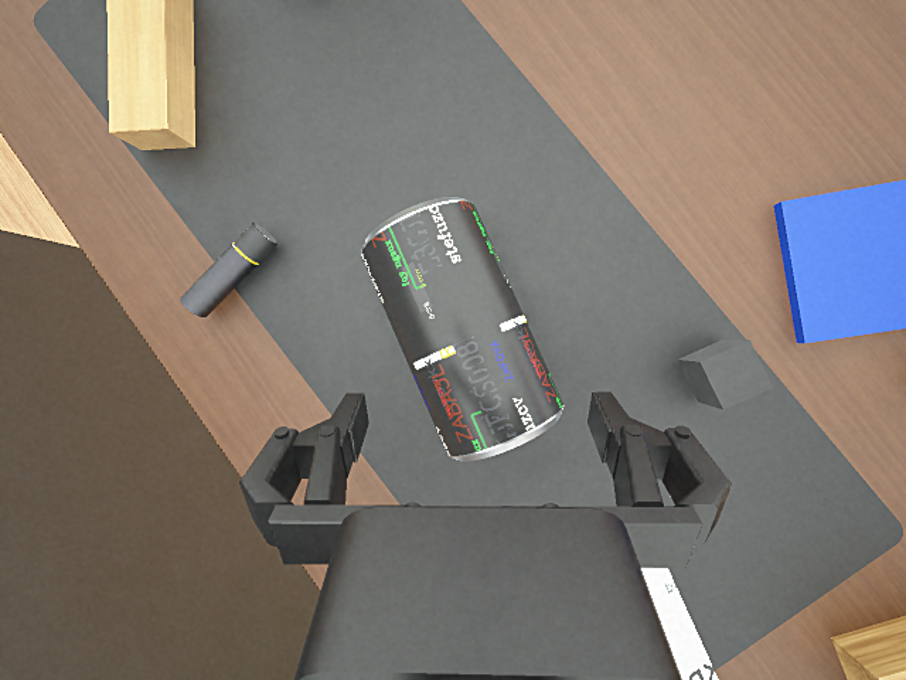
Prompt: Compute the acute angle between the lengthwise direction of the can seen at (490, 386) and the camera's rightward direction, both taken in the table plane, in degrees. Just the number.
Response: 66

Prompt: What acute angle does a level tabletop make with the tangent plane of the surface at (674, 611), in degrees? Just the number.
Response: 15

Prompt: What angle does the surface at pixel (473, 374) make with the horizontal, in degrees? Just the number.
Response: 3

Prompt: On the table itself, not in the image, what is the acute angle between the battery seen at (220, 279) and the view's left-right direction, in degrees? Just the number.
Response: 44

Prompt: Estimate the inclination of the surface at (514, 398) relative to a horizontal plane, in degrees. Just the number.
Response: 20

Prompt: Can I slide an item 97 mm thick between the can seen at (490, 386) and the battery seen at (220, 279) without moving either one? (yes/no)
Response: no

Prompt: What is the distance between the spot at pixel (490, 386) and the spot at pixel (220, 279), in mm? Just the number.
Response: 178

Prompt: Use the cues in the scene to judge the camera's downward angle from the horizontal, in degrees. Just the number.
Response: 85

